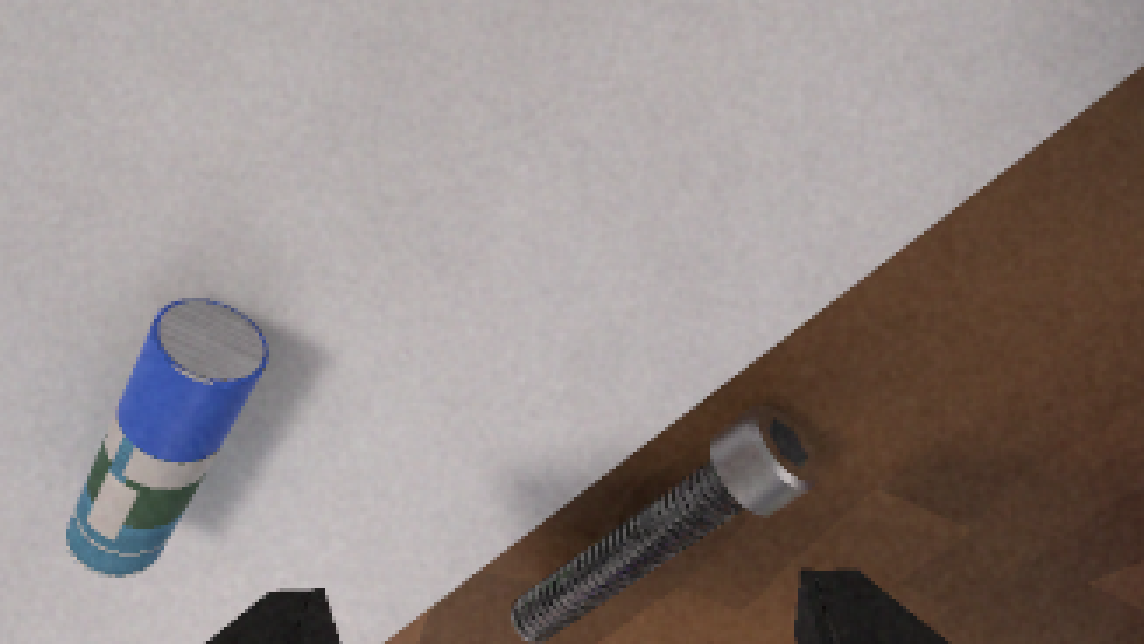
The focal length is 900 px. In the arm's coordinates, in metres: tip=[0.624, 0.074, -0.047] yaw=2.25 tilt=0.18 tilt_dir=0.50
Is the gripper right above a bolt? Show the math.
Bolt: pixel (676, 519)
Spot straight below the gripper: (574, 416)
Gap right in the picture ≈ 0.020 m
Gap up in the picture ≈ -0.019 m
Picture right, in the arm's axes = (cos(yaw), sin(yaw)) = (cos(2.25), sin(2.25)) = (-0.628, 0.778)
Picture up, in the arm's axes = (-sin(yaw), cos(yaw)) = (-0.778, -0.628)
Move = gap right × picture right + gap up × picture up = 0.020 × (-0.628, 0.778) + (-0.019) × (-0.778, -0.628) = (0.002, 0.027) m
Goal = tip + move = (0.624, 0.074) + (0.002, 0.027) = (0.626, 0.101) m
Distance to move = √(0.002² + 0.027²) = 0.027 m
Lined up (within 0.02 m)? 0.027 ≥ 0.02, so no
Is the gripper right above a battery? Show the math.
Battery: pixel (166, 432)
Spot straight below the gripper: (574, 416)
Gap right in the picture ≈ -0.066 m
Gap up in the picture ≈ 0.017 m
Picture right, in the arm's axes = (cos(yaw), sin(yaw)) = (cos(2.25), sin(2.25)) = (-0.628, 0.778)
Picture up, in the arm's axes = (-sin(yaw), cos(yaw)) = (-0.778, -0.628)
Move = gap right × picture right + gap up × picture up = -0.066 × (-0.628, 0.778) + 0.017 × (-0.778, -0.628) = (0.028, -0.062) m
Goal = tip + move = (0.624, 0.074) + (0.028, -0.062) = (0.652, 0.012) m
Distance to move = √(0.028² + (-0.062)²) = 0.068 m
Lined up (within 0.02 m)? 0.068 ≥ 0.02, so no
